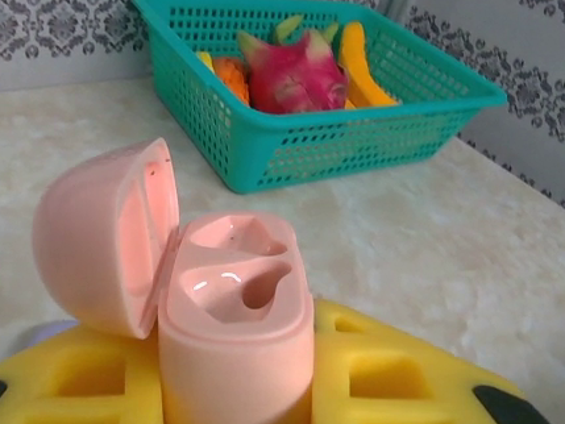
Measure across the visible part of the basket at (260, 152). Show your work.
True size ≈ 36.6 cm
Edge pixels: (156, 90), (500, 104)
Size in the image = √((500 − 156)² + (104 − 90)²) = 344 px
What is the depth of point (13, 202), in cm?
39.7
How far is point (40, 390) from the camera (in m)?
0.06
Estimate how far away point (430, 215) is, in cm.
51.9
